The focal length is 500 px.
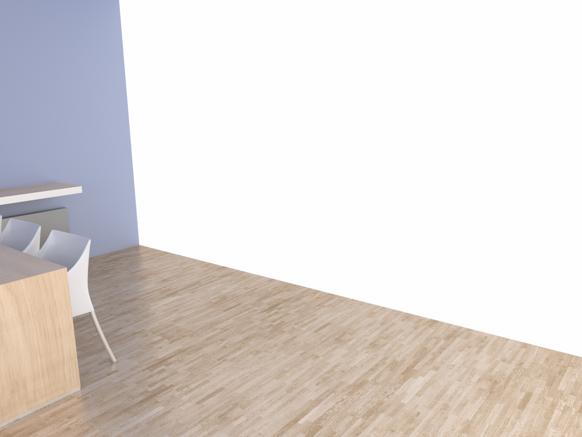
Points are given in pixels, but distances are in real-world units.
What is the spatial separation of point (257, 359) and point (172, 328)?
0.79 metres

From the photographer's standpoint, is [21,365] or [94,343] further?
[94,343]

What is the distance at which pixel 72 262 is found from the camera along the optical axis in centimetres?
315

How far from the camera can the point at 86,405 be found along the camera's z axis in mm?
2679

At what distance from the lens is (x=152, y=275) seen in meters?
4.74

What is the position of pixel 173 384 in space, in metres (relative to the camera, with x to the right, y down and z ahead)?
(-0.67, 0.94, 2.87)

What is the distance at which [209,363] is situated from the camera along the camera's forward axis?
3093 millimetres

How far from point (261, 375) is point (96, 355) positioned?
1099 millimetres

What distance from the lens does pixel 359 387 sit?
2811 mm

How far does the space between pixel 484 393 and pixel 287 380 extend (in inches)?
42.6

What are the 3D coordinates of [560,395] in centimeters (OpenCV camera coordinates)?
(145, 95, 271)

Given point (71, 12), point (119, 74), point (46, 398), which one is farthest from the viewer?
point (119, 74)

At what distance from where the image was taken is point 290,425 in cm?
249

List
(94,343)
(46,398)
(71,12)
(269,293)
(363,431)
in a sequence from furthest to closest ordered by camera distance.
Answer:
(71,12) → (269,293) → (94,343) → (46,398) → (363,431)

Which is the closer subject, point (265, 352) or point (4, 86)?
point (265, 352)

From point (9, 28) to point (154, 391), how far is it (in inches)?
141

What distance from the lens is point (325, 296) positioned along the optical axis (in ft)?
13.7

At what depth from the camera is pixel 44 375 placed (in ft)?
8.69

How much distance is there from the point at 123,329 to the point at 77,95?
2.64 meters

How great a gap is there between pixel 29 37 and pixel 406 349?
13.9ft

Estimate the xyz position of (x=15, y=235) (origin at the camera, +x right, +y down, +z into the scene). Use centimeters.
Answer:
(-194, 12, 355)

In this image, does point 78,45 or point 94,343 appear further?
point 78,45

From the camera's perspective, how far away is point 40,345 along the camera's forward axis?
103 inches
